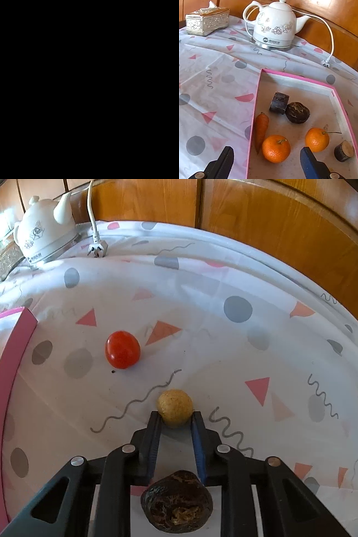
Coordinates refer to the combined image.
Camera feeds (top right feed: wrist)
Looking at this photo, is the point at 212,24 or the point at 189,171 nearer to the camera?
the point at 189,171

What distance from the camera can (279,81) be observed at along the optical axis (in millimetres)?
310

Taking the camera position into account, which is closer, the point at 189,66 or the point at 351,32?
the point at 189,66

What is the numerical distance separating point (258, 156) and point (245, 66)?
235 mm

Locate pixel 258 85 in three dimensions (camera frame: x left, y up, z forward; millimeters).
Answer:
(19, 8, 249)

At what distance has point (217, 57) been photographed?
13.67 inches

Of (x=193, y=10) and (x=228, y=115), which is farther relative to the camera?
(x=193, y=10)

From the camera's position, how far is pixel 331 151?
0.205 meters

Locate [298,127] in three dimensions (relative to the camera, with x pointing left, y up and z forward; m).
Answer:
(-0.054, -0.067, 0.229)

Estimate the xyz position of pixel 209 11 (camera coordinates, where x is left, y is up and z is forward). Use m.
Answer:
(0.233, 0.327, 0.442)

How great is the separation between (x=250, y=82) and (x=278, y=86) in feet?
0.209

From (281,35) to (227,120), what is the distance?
0.340 metres

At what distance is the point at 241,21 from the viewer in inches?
24.41

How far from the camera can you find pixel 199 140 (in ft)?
0.564

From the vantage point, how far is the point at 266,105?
25.3cm

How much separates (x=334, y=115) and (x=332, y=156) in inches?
4.14

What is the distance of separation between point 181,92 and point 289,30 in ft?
1.221

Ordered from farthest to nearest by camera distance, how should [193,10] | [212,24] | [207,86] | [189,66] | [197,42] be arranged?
[193,10], [212,24], [197,42], [189,66], [207,86]

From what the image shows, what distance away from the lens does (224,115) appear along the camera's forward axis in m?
0.217

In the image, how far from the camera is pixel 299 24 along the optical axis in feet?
1.440

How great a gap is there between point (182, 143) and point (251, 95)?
0.519ft

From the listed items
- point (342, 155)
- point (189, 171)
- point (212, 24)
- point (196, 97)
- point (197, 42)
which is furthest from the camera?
point (212, 24)

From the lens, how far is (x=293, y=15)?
419mm
